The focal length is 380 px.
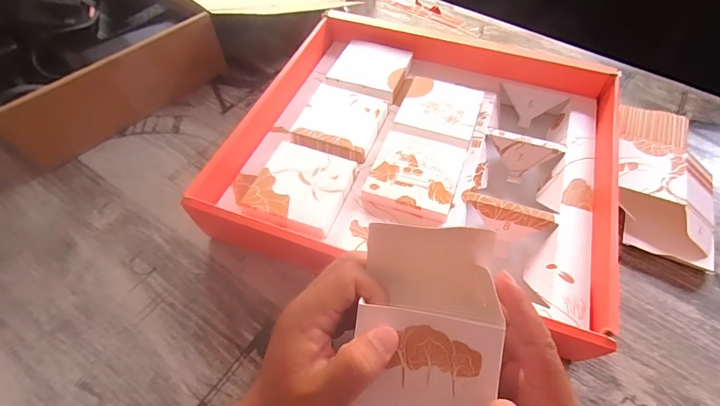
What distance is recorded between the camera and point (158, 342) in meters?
0.340

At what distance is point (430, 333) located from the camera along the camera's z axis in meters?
0.218

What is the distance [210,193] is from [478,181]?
10.62 inches

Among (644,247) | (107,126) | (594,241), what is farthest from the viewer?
(107,126)

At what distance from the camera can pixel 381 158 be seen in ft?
1.256

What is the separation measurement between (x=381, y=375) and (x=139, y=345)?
0.240 metres

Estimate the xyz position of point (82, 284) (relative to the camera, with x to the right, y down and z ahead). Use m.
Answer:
(-0.265, 0.078, 0.370)

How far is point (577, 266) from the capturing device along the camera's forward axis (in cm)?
32.0

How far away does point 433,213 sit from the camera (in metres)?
0.348

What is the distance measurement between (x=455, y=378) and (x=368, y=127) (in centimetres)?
27.6

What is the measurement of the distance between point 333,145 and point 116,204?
9.88 inches

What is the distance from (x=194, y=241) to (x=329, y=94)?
0.220m

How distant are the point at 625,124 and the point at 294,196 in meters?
0.398

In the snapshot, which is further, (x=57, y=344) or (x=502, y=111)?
(x=502, y=111)

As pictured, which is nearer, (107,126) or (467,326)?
(467,326)

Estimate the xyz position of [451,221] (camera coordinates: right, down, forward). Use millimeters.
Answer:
(89, 18, 362)

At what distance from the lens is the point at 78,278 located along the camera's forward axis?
1.225 feet

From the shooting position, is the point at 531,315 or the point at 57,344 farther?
the point at 57,344

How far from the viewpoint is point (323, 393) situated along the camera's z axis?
0.669 ft

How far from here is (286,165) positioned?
0.379 meters

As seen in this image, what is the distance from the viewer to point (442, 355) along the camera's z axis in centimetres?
21.5

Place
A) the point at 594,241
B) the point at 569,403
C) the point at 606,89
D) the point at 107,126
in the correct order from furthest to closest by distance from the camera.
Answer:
the point at 107,126, the point at 606,89, the point at 594,241, the point at 569,403

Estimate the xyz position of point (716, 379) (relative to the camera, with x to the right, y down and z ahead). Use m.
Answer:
(0.305, 0.151, 0.304)
